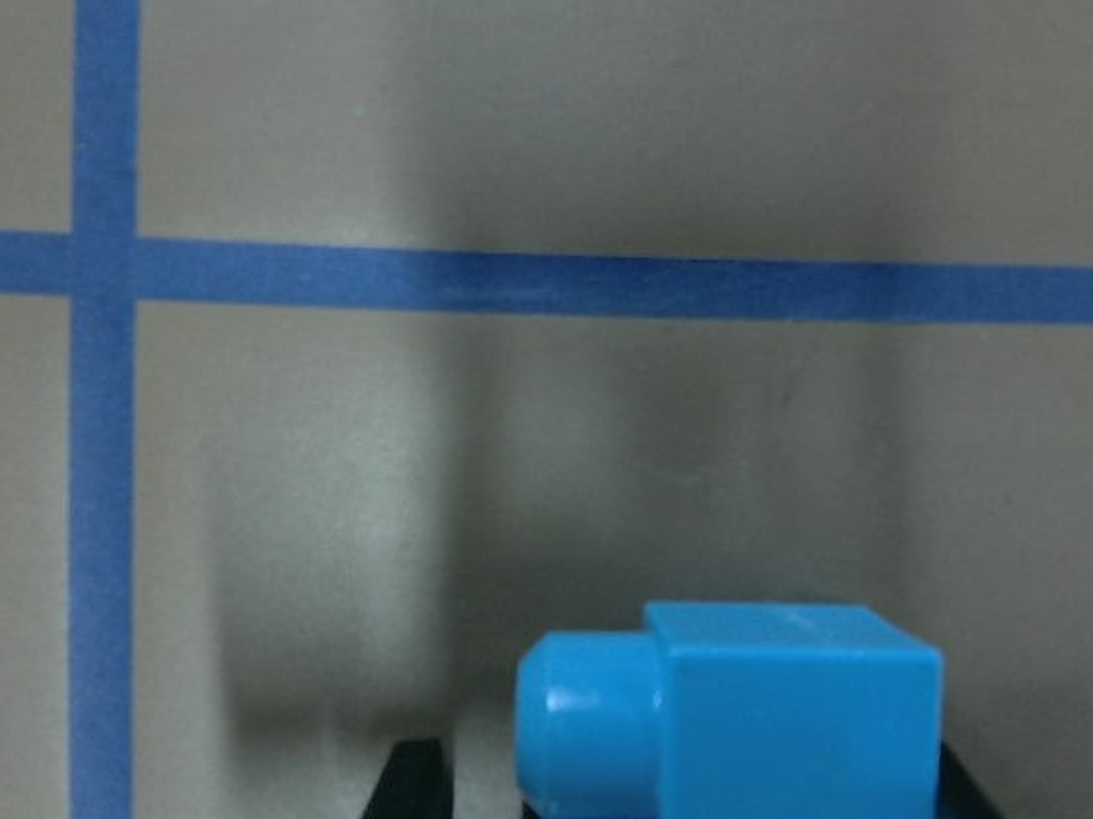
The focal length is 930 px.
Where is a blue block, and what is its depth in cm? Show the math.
Location: (768, 734)
Endpoints: (518, 759), (938, 759)
Span in pixels = 938 - 518 = 420 px
Actual span ≈ 5.7 cm
Depth = focal length × actual span / span in pixels = 930 × 5.7 / 420 = 12.6 cm
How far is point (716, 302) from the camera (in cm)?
15.4
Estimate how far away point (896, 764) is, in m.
0.124
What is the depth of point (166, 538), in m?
0.149
